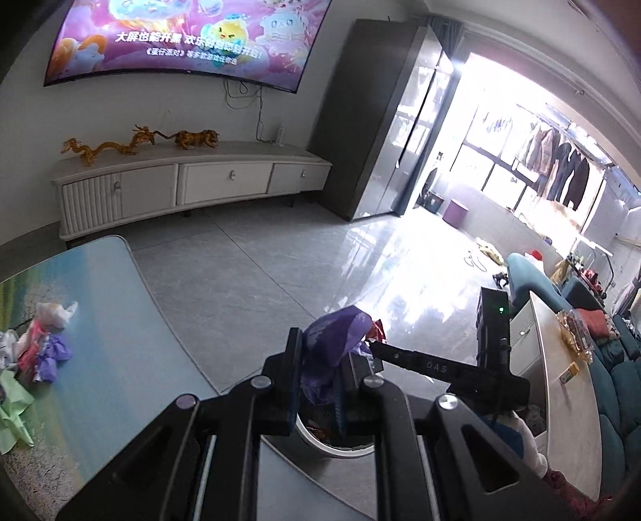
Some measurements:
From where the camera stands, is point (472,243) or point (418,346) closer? point (418,346)
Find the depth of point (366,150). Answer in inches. 63.6
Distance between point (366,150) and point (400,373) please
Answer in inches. 57.8
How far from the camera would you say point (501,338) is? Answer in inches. 6.4
